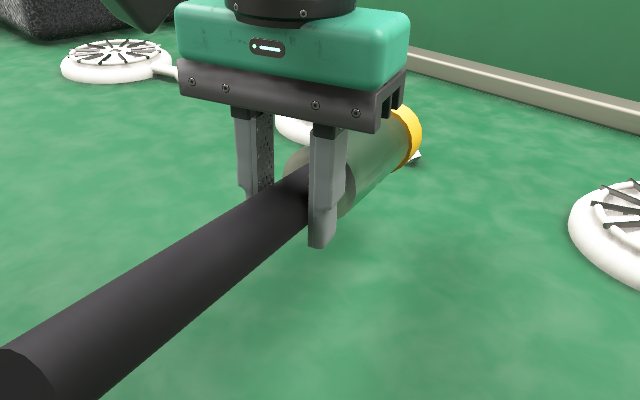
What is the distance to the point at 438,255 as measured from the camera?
1.616 ft

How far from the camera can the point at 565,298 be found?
44.5 cm

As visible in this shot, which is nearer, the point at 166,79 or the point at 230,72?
the point at 230,72

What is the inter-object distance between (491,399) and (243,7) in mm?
293

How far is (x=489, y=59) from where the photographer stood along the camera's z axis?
3.357 feet

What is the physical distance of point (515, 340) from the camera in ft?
1.319

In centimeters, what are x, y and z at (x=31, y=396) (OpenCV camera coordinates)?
(-8.8, 6.0, 16.0)

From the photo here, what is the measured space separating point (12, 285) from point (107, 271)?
7.5cm

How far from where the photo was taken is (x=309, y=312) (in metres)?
0.423

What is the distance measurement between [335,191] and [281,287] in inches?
7.13

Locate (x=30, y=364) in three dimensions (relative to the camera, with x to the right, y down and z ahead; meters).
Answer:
(-0.085, 0.048, 0.154)

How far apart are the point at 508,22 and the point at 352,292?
2.425 ft

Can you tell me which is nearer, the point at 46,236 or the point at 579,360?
the point at 579,360

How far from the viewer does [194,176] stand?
0.613 metres

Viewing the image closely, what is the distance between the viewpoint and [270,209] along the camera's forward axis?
272 mm

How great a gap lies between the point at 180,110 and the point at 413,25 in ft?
1.887

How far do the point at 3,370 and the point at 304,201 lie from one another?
0.171 m

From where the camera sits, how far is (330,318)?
1.369ft

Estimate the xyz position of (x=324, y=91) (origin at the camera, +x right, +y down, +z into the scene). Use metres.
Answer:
(0.002, -0.051, 0.244)

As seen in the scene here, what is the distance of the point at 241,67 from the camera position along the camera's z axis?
25.8cm

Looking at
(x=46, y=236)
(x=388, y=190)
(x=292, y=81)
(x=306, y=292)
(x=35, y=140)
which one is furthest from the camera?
(x=35, y=140)

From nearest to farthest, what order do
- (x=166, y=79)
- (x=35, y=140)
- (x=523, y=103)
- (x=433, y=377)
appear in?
(x=433, y=377) < (x=35, y=140) < (x=523, y=103) < (x=166, y=79)
